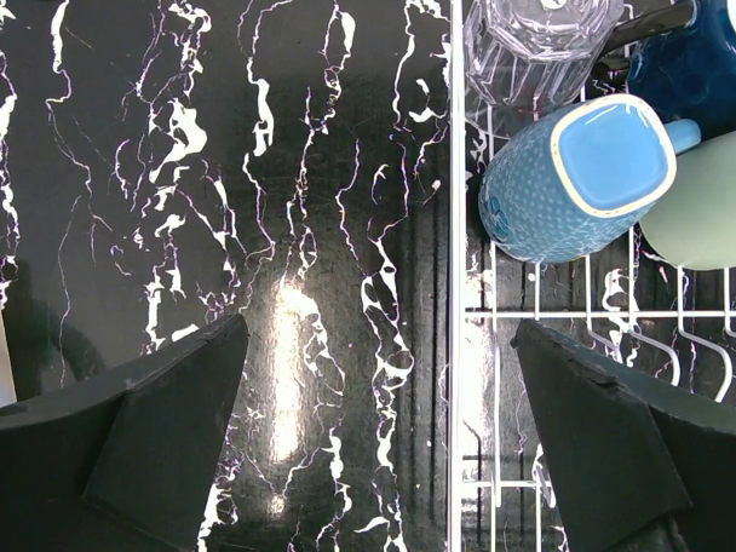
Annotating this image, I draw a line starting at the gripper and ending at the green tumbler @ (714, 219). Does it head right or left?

Right

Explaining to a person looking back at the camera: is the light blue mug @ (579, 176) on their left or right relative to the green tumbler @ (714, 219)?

Right

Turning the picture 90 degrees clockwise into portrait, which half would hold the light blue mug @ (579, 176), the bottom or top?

Bottom

